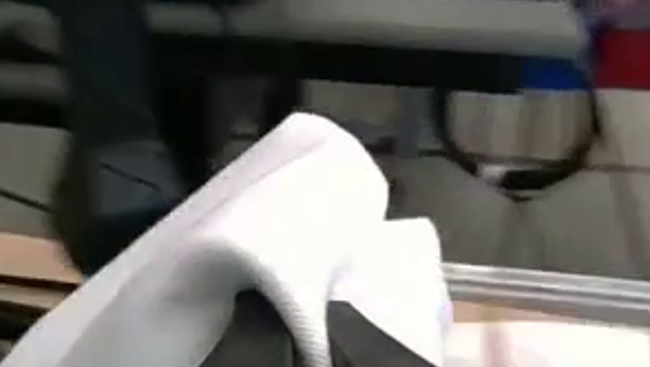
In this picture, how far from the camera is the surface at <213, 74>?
74.7 cm.
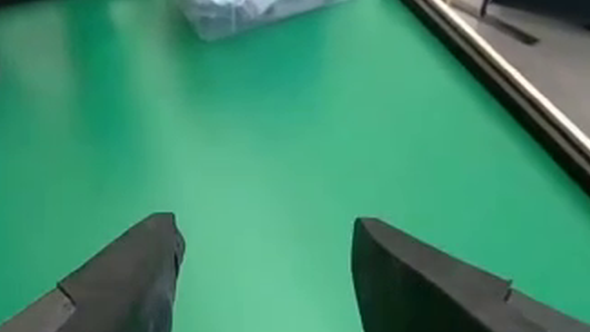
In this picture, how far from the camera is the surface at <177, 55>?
65.0 cm.
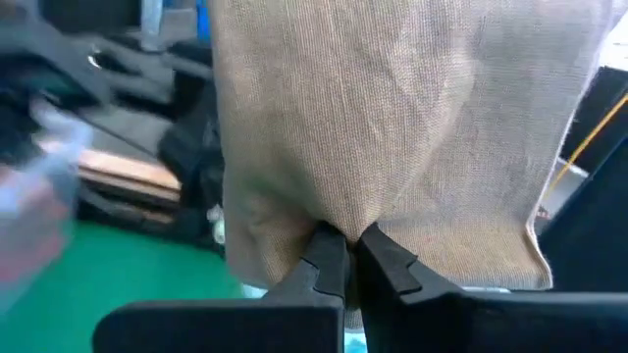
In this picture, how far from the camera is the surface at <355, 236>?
9.0 cm.
